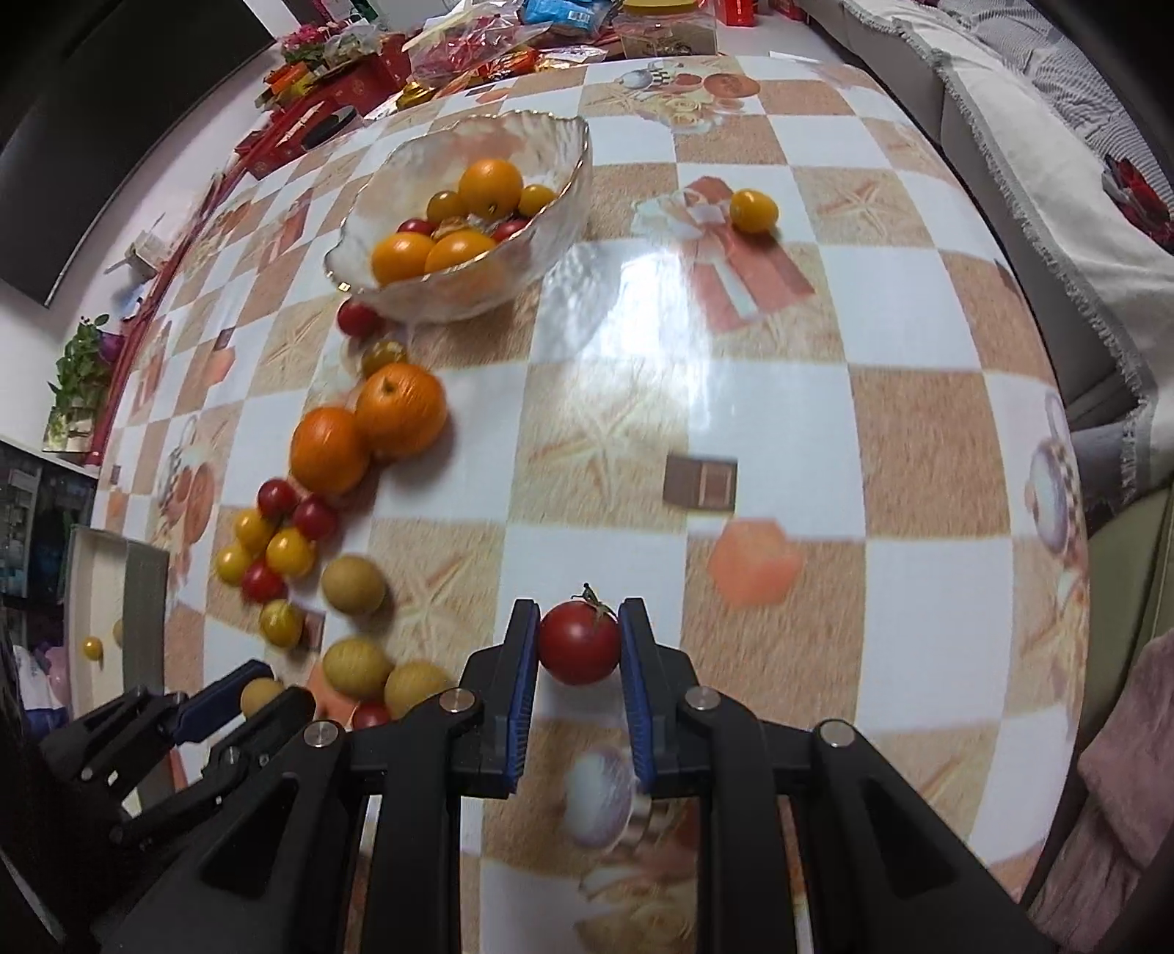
[request] Quick one: the red cherry tomato seen at (580, 630) narrower than 0.045 meters? True or false?
[reply] true
[request] The dull tan round fruit seen at (356, 667): which way does the yellow cherry tomato seen at (752, 210) have to move to get there, right or left?
[reply] left
[request] The dull tan round fruit seen at (356, 667) is where the red cherry tomato seen at (580, 630) has to end up. Which way does it move, left or right?
[reply] left
[request] How does the yellow cherry tomato seen at (752, 210) compare with the red cherry tomato seen at (580, 630) in distance from the camera? Answer closer or farther.
[reply] farther
[request] To be placed on the yellow cherry tomato seen at (752, 210), does the red cherry tomato seen at (580, 630) have to go down or up in the frame?
[reply] up
[request] From what you can see on screen, is the dull tan round fruit seen at (356, 667) up or down from the yellow cherry tomato seen at (752, 210)?
[reply] down
